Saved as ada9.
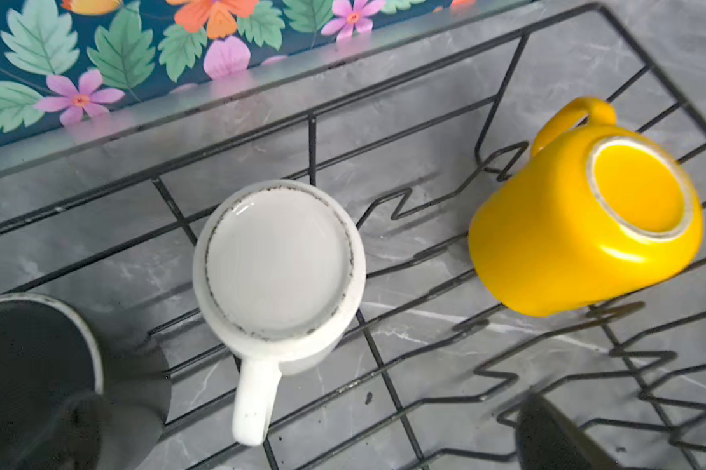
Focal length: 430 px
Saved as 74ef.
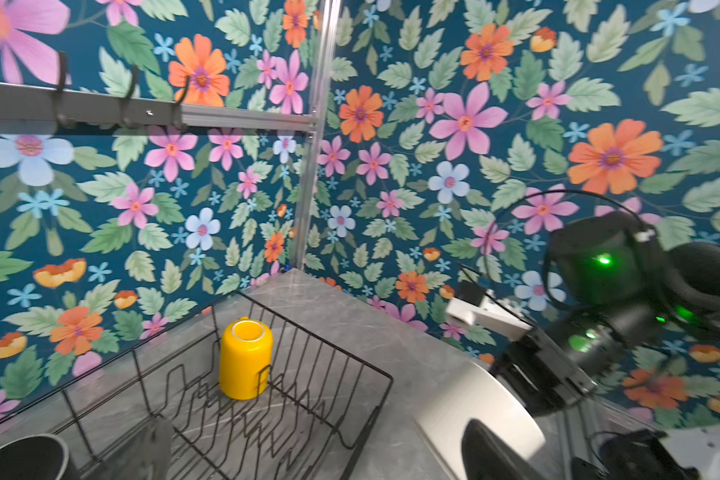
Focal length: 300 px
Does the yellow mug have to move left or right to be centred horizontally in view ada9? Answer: left
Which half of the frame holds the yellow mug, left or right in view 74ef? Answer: left
